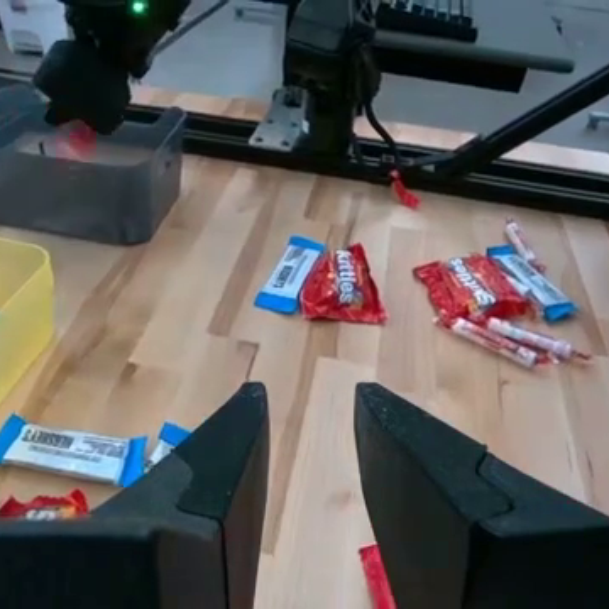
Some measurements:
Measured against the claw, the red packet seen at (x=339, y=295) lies right.
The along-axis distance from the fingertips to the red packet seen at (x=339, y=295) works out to thirteen inches.
